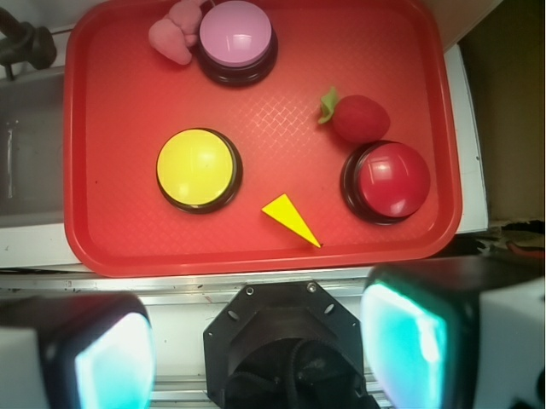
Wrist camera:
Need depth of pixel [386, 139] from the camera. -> 29.1 cm.
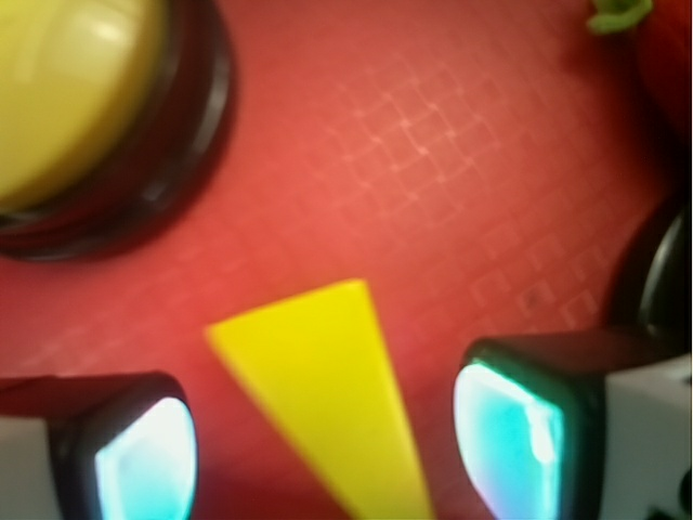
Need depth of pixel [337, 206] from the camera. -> 8.5 cm.
